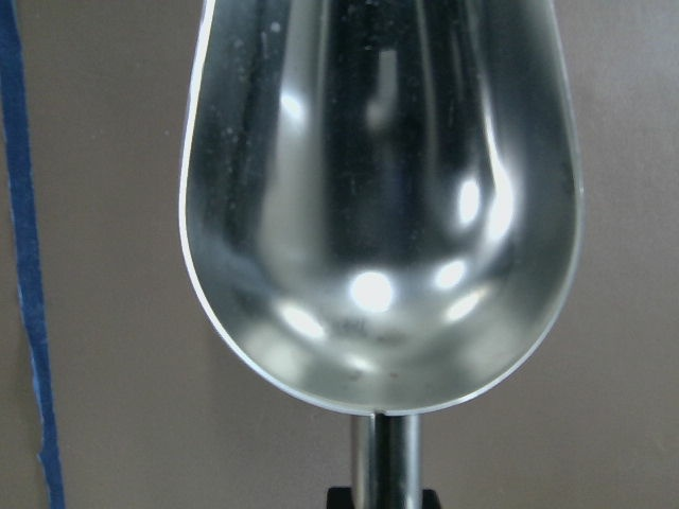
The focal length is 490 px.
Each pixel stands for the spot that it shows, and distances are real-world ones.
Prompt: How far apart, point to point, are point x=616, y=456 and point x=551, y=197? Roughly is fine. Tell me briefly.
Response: I get 18 cm.

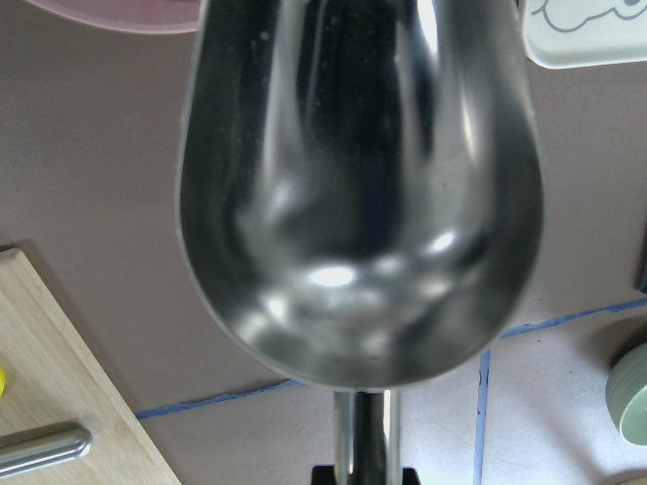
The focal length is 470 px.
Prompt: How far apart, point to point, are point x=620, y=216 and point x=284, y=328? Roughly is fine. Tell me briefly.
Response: I get 40 cm.

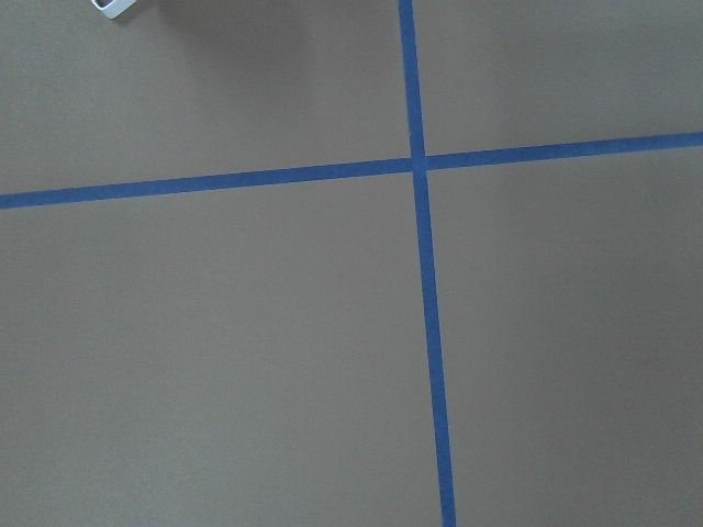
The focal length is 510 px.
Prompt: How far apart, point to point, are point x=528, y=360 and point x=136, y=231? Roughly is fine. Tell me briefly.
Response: I get 29 cm.

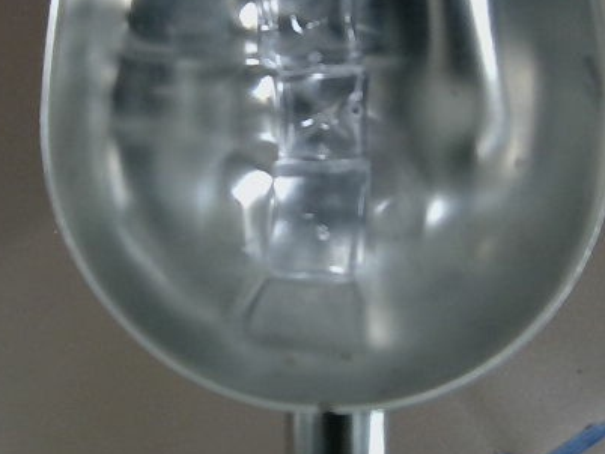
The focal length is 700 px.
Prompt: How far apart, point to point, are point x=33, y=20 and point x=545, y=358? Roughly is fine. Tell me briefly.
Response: I get 28 cm.

